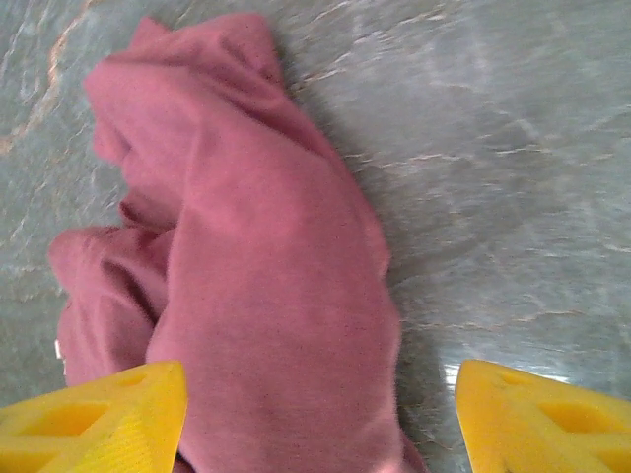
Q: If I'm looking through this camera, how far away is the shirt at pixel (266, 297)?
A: ~12.1 centimetres
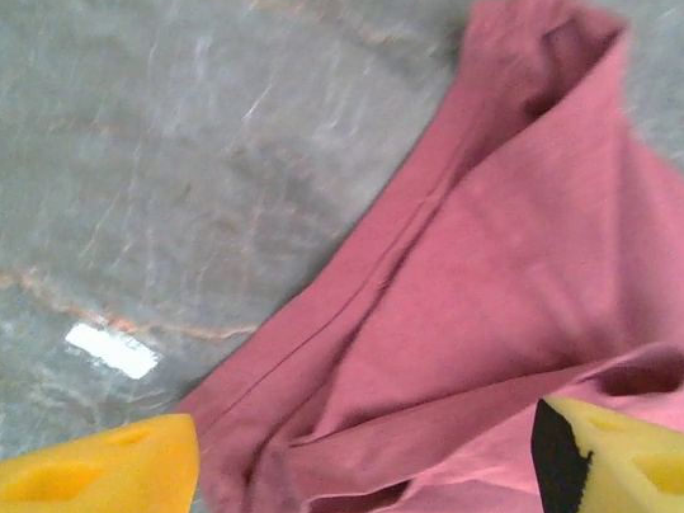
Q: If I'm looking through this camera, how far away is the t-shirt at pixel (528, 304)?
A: ~21.1 centimetres
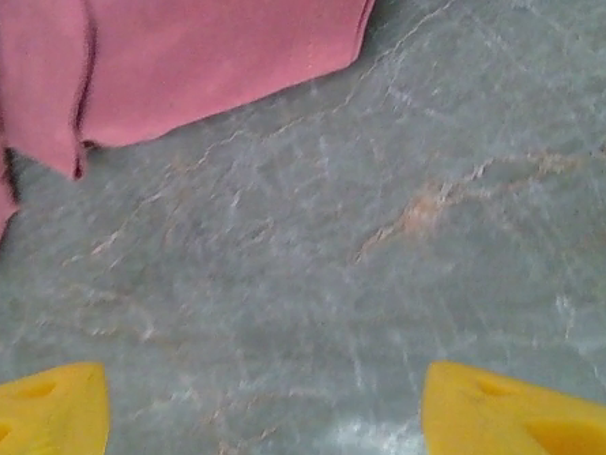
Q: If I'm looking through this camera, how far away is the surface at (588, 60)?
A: ~15.7 centimetres
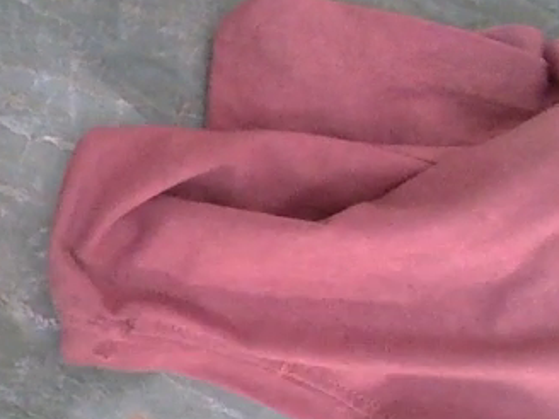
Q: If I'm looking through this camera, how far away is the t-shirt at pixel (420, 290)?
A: ~23.6 centimetres
